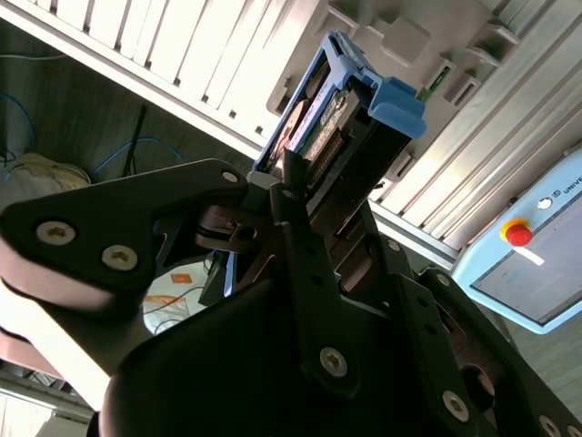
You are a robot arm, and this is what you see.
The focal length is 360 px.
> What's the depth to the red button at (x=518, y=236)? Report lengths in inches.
Close to 18.2 inches.
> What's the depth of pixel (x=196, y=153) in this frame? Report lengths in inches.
Pixel (x=196, y=153) sits about 53.9 inches away.
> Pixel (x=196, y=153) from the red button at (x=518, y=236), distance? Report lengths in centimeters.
Around 114.7 centimeters, point to point.
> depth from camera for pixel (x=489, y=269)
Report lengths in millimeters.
About 518 millimeters.
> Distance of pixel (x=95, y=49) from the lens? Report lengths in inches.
The depth is 17.3 inches.
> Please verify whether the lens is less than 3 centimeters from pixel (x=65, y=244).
no
